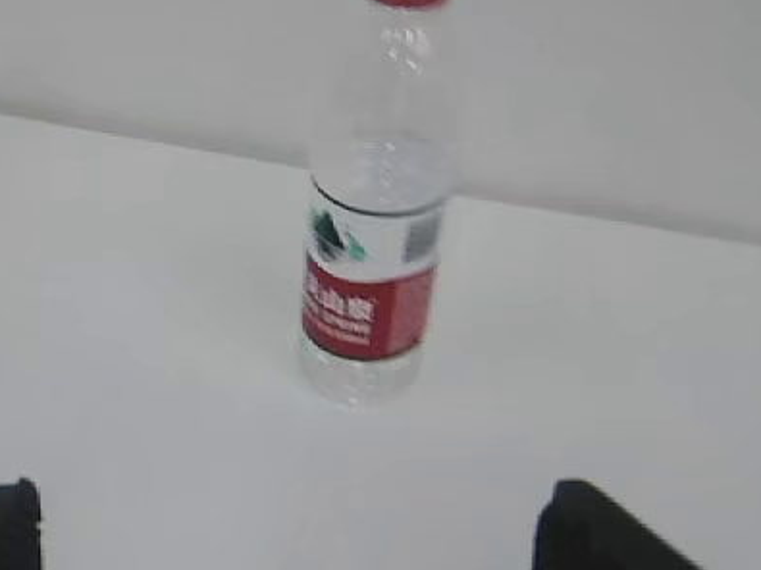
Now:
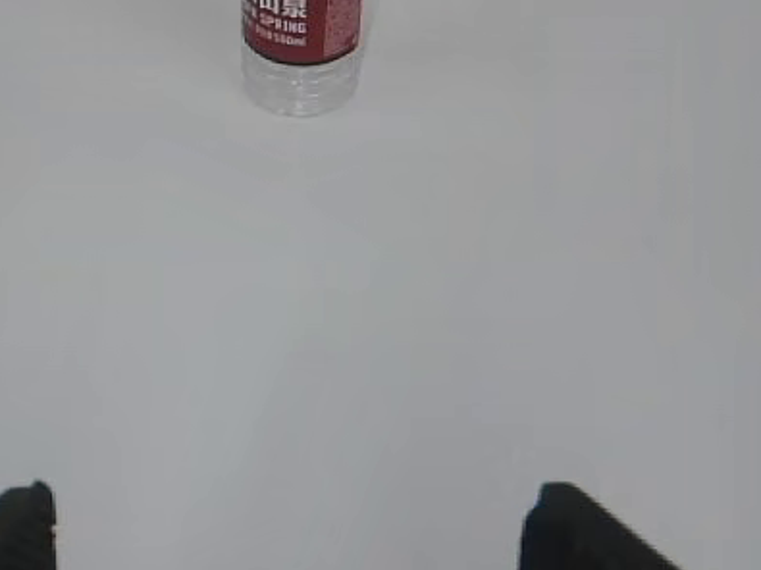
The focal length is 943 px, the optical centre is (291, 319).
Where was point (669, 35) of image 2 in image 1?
[750, 327]
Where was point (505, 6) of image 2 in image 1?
[574, 286]
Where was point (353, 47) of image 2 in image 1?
[417, 342]
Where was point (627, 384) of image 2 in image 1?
out of view
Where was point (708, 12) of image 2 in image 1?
out of view
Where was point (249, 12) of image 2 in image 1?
[311, 307]
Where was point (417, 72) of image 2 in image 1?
[482, 358]
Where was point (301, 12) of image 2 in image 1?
[366, 315]
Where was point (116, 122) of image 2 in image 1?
[165, 404]
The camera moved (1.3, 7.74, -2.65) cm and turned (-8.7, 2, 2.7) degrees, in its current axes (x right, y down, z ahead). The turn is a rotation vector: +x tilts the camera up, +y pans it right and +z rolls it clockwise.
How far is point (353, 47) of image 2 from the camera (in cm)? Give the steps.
Same point in image 1: (417, 342)
Lens distortion: small
Without the rotation = (417, 342) rotated by (8.7, -2, -2.7) degrees = (382, 193)
Disparity in y = 193 - 47 = 146 px
Pixels from centre = 193 - 319 = -126 px
Depth = (focal length * move down - pixels from centre * move ahead) / disparity = (943 * 7.74 - (-126) * (-2.65)) / 146 = (7298.82 - 333.9) / 146 = 6964.92 / 146 = 47.7 cm
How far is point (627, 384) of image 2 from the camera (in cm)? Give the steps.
Same point in image 1: out of view, so can't triangulate
Depth by eye ~ 39.8 cm
